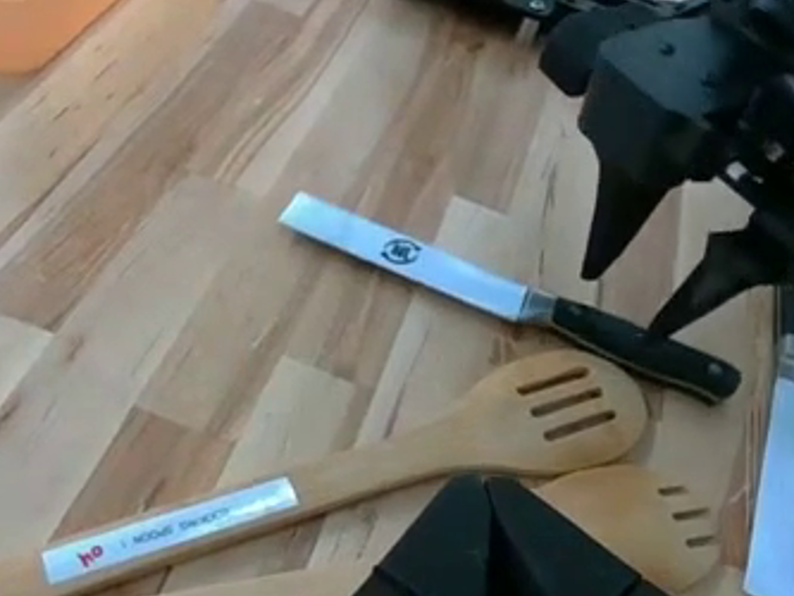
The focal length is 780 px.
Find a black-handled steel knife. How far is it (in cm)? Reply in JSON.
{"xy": [668, 361], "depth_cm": 37.6}
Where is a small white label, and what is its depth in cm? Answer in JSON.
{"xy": [89, 554], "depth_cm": 26.6}
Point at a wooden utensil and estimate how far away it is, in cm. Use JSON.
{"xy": [544, 420], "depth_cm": 35.3}
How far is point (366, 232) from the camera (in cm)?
39.4
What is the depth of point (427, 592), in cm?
7.1
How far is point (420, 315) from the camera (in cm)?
37.2
